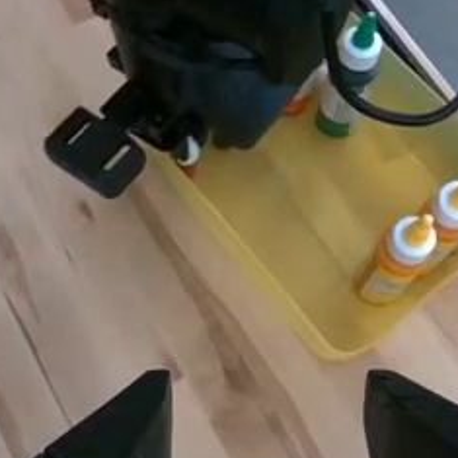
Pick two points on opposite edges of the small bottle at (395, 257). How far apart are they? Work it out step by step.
True span ≈ 3.1 cm
Edges: (378, 247), (420, 272)
Apparent span = √((420 - 378)² + (272 - 247)²) = 49 px
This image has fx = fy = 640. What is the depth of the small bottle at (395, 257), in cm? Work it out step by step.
Distance = focal length · true span / apparent span = 640 · 3.1 / 49 = 40.5 cm
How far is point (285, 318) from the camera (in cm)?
47.2
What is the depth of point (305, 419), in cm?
45.0
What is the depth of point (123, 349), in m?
0.465
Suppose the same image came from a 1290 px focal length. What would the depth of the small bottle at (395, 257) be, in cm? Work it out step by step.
Distance = focal length · true span / apparent span = 1290 · 3.1 / 49 = 81.6 cm
